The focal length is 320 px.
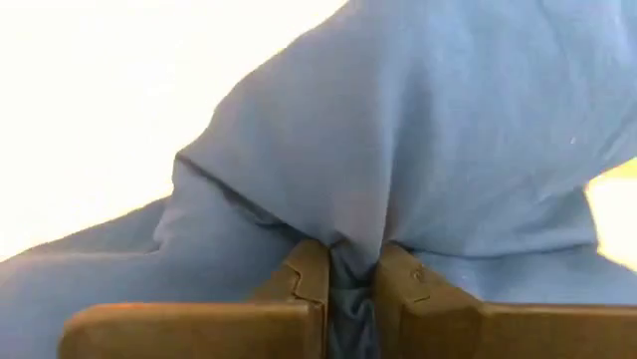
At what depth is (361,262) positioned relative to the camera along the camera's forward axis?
0.081 metres

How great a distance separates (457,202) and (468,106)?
0.026 metres

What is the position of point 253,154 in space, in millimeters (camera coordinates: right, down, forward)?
(-18, -8, 92)

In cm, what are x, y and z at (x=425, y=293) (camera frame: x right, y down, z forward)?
(2.1, 2.2, 6.3)

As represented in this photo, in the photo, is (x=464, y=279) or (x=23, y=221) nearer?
(x=464, y=279)

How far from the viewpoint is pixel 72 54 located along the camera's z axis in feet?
0.557

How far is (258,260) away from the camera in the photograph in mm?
95

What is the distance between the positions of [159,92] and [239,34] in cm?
5.7

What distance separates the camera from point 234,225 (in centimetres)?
9.5

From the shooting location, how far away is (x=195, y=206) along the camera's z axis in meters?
0.096

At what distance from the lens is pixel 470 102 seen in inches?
3.35

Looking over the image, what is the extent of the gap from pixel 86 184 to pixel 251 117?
0.396 feet

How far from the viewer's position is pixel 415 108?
84 mm

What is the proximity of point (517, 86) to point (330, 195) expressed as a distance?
59 mm

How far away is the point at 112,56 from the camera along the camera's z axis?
0.174 meters

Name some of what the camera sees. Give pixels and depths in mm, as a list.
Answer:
- navy cloth (350, 237): 83 mm

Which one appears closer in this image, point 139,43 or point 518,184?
point 518,184

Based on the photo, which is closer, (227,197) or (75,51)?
(227,197)
